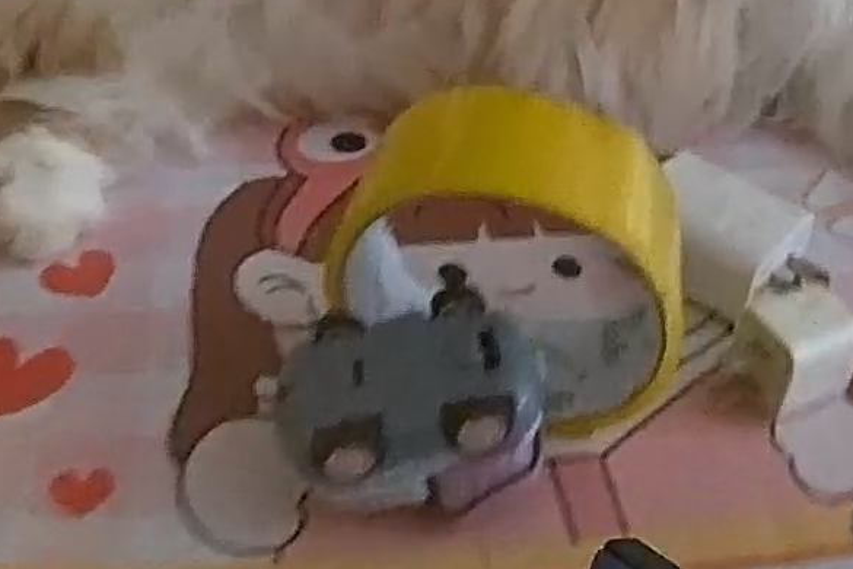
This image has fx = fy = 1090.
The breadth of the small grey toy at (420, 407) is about 6.1 centimeters.
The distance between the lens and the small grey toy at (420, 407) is 23.7 centimeters.
